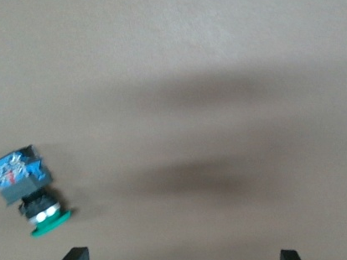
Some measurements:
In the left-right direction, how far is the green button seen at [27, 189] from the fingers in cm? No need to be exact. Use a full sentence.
To line the gripper up with the green button seen at [27, 189], it needs to move 15 centimetres to the left.
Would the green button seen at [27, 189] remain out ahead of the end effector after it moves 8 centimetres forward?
yes
